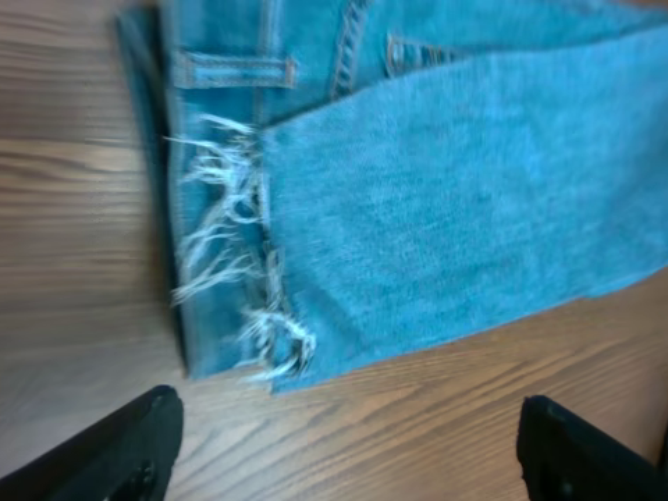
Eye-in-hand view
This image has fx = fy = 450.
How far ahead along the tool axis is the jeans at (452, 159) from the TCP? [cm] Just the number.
18.6
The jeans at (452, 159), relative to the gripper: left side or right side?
right
